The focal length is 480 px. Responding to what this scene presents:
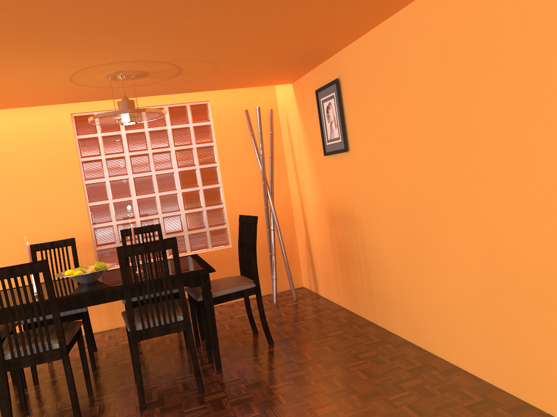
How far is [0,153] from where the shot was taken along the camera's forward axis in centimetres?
357

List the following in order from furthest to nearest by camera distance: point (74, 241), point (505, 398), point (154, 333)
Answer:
point (74, 241) → point (154, 333) → point (505, 398)

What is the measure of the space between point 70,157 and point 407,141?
2596mm

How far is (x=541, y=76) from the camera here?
1598 millimetres

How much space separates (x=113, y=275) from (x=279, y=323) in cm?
118

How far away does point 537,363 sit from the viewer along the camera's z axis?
1816 millimetres

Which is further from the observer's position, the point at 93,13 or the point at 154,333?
the point at 154,333

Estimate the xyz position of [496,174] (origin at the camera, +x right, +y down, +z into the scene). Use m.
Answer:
(0.84, -0.13, 1.86)

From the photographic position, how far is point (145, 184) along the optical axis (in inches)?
154

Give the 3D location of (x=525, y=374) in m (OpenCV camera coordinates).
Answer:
(0.97, 0.65, 1.89)

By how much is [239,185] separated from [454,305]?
2284 mm

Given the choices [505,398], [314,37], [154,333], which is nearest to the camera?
[505,398]

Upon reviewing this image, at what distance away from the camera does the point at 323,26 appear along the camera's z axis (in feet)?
7.78

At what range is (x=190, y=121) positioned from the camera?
13.1ft

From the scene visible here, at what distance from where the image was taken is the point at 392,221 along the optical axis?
266cm

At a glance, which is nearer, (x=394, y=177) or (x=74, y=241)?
(x=394, y=177)

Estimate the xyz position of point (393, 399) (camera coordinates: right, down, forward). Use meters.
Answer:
(0.50, 0.82, 2.08)

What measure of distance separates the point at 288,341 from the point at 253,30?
1.81m

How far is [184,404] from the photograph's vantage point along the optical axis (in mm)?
2316

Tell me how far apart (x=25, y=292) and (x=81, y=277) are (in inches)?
19.4

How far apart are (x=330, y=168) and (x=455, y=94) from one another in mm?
1391

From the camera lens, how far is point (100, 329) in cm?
381

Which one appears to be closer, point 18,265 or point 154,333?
point 18,265
